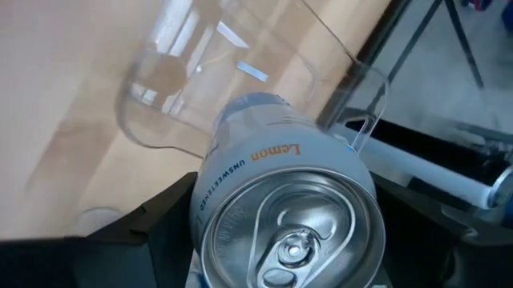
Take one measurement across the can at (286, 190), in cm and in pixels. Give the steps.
Physical span ≈ 5.3 cm
Edge pixels: (194, 190), (374, 190)
Span in pixels = 374 - 194 = 180 px
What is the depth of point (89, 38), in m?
0.232
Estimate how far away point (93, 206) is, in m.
0.287
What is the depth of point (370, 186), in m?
0.073
